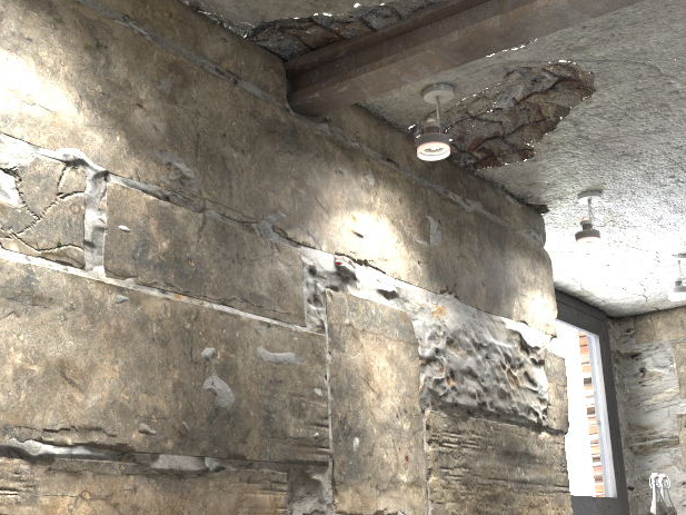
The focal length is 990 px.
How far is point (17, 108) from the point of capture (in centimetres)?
150

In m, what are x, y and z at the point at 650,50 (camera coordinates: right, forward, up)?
(0.67, 2.16, 0.45)

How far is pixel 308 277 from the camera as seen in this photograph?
2039 mm

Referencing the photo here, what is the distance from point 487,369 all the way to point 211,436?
1.07 m

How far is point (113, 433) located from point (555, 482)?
165cm

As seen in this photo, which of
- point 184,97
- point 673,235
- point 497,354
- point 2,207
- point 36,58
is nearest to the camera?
point 2,207

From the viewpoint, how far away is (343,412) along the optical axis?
203 centimetres

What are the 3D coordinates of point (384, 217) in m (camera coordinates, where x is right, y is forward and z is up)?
(0.10, 2.33, 0.09)

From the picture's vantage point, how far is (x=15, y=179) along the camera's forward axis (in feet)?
4.85

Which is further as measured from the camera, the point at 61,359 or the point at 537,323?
the point at 537,323

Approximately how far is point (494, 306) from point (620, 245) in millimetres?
1011

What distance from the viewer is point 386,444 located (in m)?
2.13

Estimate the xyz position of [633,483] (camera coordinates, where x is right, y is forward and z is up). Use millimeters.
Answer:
(1297, 4357, -1009)

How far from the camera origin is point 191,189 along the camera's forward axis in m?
1.79

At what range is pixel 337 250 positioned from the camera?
2137 millimetres

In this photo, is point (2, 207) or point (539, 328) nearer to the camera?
point (2, 207)

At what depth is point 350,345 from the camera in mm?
2105

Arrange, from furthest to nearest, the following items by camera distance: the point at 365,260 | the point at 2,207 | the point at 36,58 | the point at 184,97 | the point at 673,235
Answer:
the point at 673,235 → the point at 365,260 → the point at 184,97 → the point at 36,58 → the point at 2,207

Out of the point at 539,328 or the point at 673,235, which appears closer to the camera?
the point at 539,328

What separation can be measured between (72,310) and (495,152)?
150 centimetres

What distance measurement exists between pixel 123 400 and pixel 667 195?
2.06 metres

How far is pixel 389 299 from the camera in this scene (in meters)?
2.27

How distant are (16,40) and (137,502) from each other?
735 millimetres
